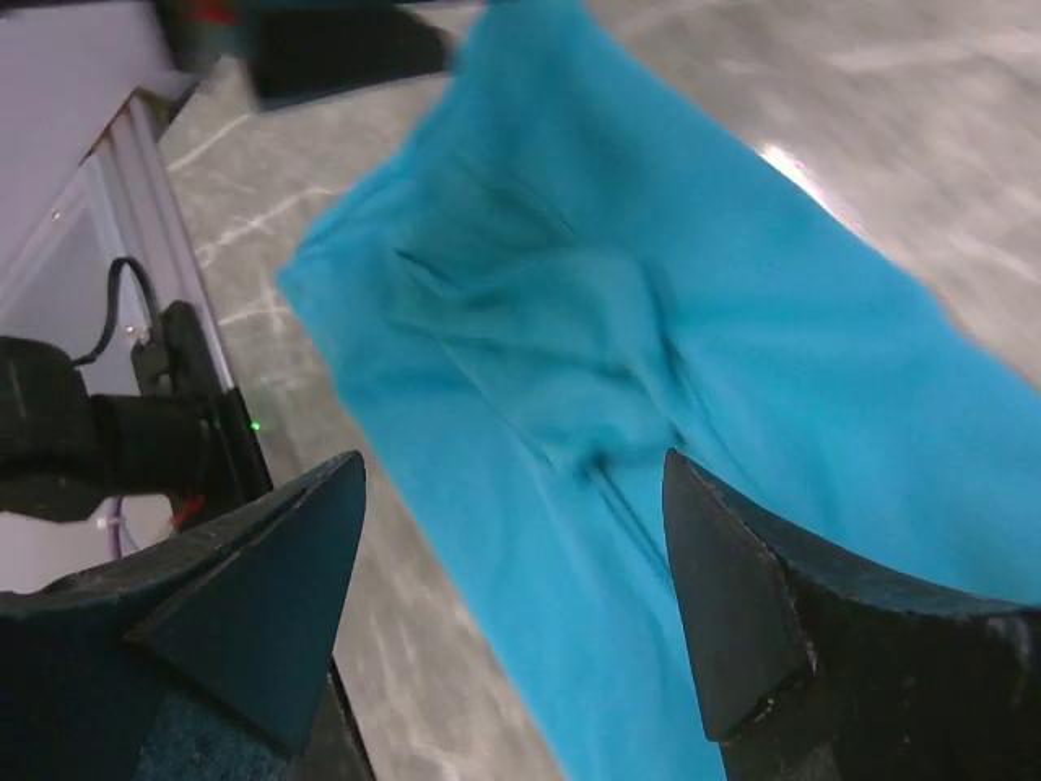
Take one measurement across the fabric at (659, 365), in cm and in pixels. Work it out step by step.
Actual size ≈ 23.4 cm
Endpoints: (415, 511), (862, 244)
Size in pixels = √((862 − 415)² + (511 − 244)²) = 521 px
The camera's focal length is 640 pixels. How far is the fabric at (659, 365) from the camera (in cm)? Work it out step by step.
Distance = focal length × actual size / size in pixels = 640 × 23.4 / 521 = 28.7 cm
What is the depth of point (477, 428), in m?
0.305
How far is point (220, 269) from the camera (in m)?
0.435
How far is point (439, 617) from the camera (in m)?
0.322
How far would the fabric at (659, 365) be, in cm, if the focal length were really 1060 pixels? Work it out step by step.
Distance = focal length × actual size / size in pixels = 1060 × 23.4 / 521 = 47.6 cm
